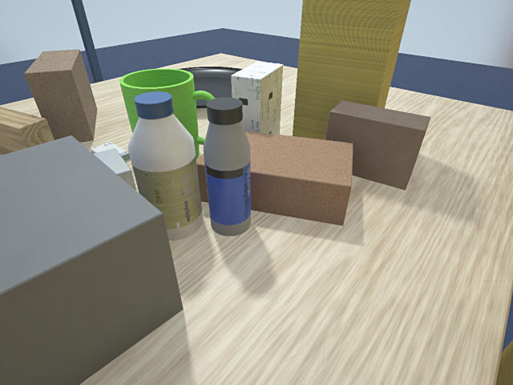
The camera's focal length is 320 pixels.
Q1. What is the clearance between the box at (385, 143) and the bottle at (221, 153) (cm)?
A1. 14 cm.

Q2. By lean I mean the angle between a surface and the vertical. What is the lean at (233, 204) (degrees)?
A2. 0°.

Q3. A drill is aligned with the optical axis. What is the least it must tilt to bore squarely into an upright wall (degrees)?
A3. 35°.

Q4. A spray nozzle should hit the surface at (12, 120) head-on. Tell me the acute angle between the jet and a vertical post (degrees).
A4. 0°.

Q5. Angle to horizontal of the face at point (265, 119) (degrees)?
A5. 90°.

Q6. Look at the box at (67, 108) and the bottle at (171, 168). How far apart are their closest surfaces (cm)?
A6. 23 cm.

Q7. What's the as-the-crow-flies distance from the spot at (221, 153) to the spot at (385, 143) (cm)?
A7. 21 cm.

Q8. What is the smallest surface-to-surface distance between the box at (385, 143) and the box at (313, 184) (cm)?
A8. 1 cm.

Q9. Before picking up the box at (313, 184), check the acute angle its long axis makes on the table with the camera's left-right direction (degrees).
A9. 15°.

